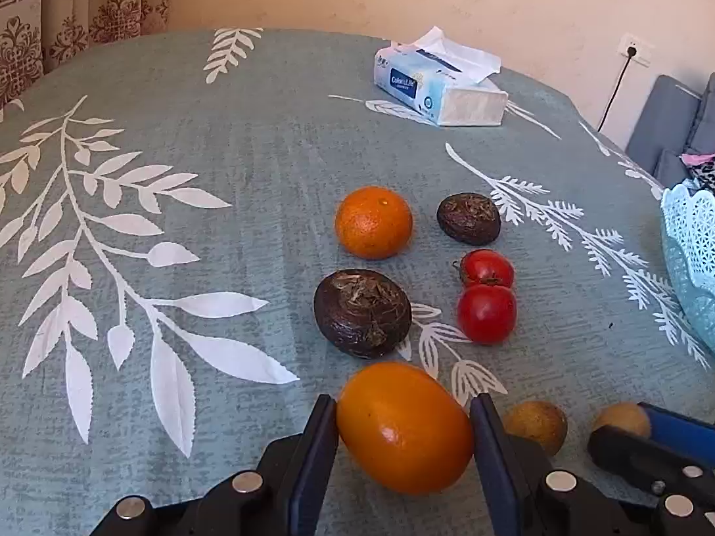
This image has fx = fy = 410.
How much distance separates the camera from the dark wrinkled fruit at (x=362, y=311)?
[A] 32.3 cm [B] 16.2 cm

[B]

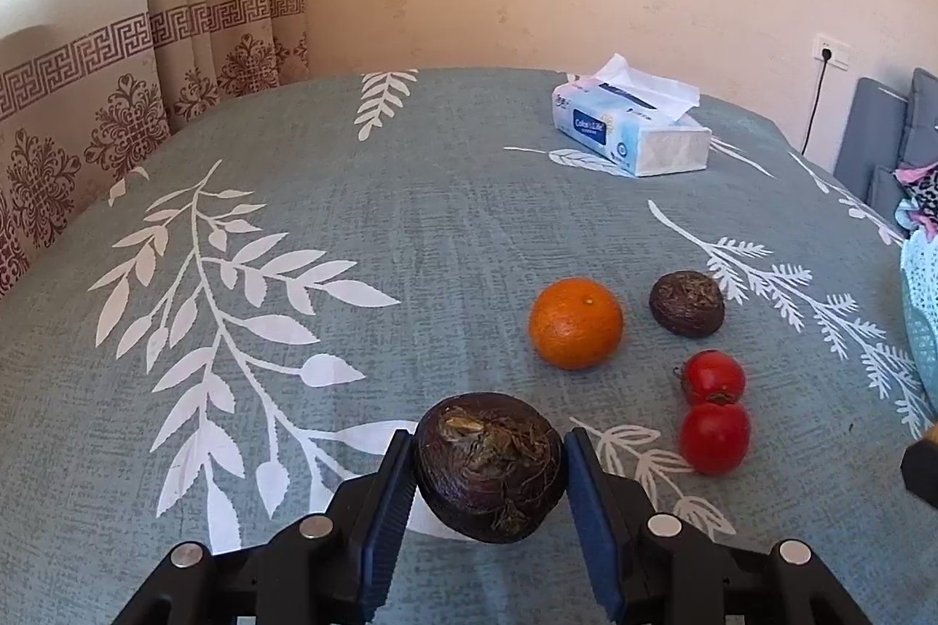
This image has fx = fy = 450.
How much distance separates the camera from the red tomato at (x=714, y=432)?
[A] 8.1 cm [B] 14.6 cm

[B]

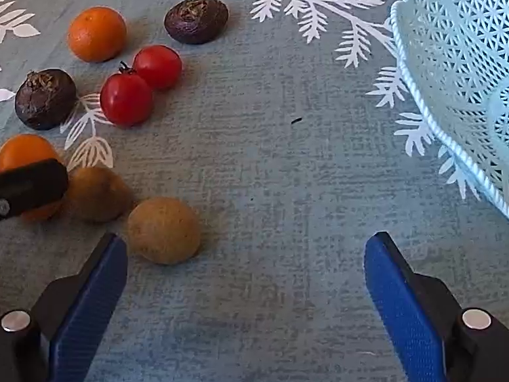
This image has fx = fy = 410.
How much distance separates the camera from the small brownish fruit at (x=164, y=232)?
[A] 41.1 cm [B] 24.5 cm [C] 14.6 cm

[C]

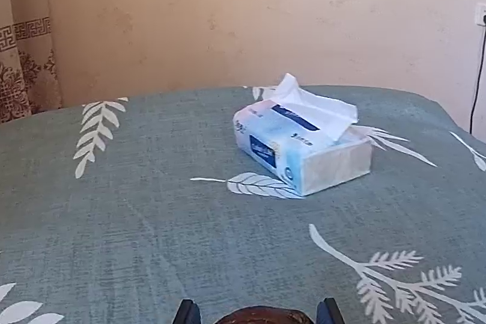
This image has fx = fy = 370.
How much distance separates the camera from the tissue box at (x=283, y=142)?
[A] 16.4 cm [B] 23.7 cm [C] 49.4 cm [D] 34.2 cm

[D]

